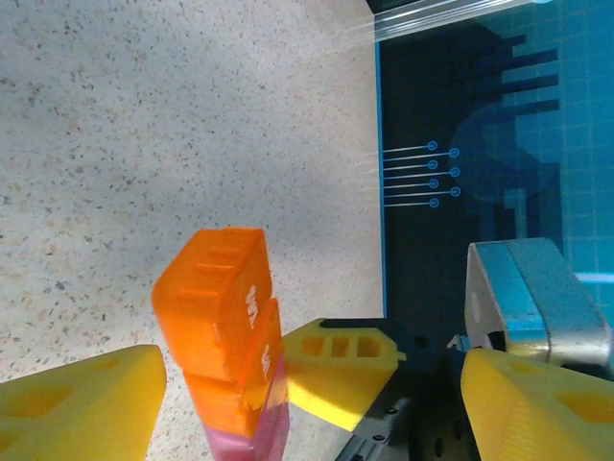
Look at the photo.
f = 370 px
1. I want to know how far pixel (253, 75) is from the camera. Use centimeters.
approx. 33.3 centimeters
2. what is distance of the strip at (219, 316) to the camera
Use centimeters.
approx. 8.9 centimeters
3. Depth reading at pixel (318, 18), in centimeters?
approx. 46.9 centimeters
4. How much distance lies between pixel (253, 75) and pixel (80, 42), point to point, in centimeters?
approx. 16.4 centimeters
5. Give the depth of pixel (76, 434) relative to the camera. Use centimeters.
approx. 6.2 centimeters
6. Is it pixel (80, 42) or pixel (237, 139) that's closer to the camera?
pixel (80, 42)
7. Depth reading at pixel (20, 109), in centimeters?
approx. 16.5 centimeters
